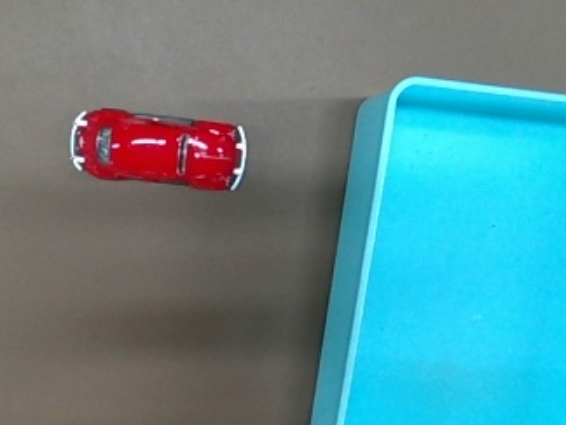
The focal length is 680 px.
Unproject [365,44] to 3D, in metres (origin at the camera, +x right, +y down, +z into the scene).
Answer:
(0.054, -0.112, 0.479)

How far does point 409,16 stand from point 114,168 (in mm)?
223

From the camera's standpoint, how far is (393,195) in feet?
1.624

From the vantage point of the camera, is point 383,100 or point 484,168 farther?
point 484,168

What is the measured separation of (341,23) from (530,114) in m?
0.142

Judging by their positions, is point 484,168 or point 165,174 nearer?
point 165,174

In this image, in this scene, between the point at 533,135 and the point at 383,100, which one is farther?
the point at 533,135

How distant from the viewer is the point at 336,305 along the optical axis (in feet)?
1.550

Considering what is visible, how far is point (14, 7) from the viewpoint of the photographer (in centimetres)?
44.1

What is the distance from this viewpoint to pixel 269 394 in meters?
0.505

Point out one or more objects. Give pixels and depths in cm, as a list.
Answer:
- box (334, 375): 43.4 cm
- toy (159, 149): 43.3 cm

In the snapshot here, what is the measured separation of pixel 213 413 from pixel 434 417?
0.555 ft

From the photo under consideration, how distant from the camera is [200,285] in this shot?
48.6cm

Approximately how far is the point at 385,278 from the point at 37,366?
0.264 meters

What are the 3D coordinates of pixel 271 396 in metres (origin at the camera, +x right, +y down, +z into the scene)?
(-0.009, 0.139, 0.506)

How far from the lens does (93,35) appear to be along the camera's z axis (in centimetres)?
45.1

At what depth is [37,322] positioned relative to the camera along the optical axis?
0.472m

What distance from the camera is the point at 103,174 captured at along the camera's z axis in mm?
444
